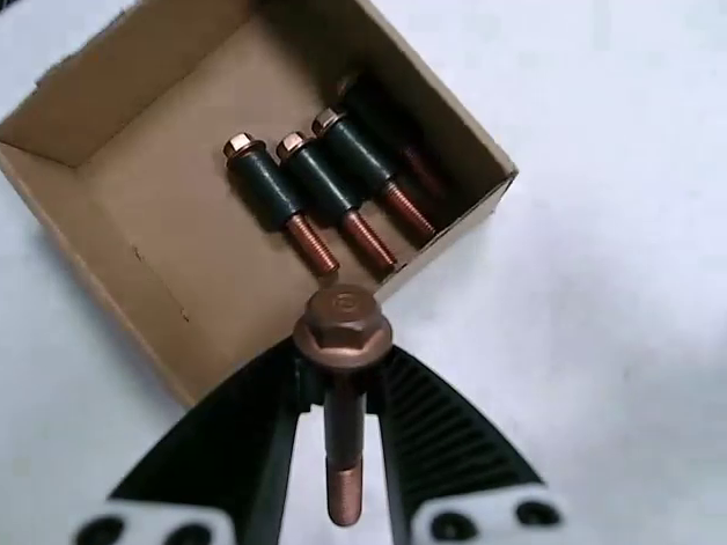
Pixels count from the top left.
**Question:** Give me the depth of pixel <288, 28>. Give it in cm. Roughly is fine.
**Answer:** approximately 25 centimetres

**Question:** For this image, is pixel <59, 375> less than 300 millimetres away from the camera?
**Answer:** yes

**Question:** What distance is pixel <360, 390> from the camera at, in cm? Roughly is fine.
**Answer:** approximately 13 centimetres

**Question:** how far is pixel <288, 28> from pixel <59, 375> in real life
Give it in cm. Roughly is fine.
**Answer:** approximately 20 centimetres

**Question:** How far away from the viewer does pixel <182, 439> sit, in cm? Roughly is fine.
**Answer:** approximately 9 centimetres

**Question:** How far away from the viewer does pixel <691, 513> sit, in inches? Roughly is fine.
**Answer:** approximately 9 inches

